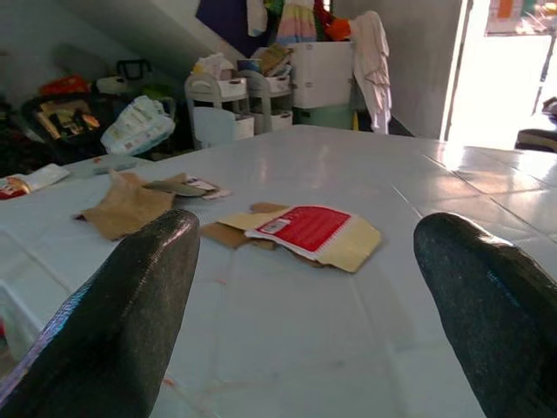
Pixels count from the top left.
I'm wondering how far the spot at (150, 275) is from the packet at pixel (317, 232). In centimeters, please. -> 28.9
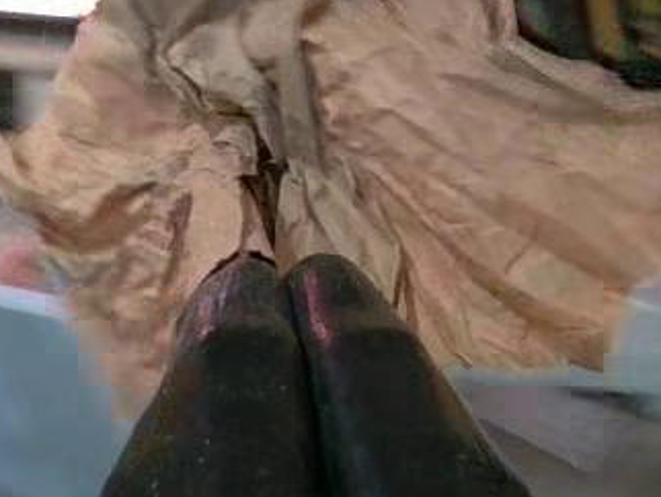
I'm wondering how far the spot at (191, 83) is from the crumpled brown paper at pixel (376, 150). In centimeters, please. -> 3.3
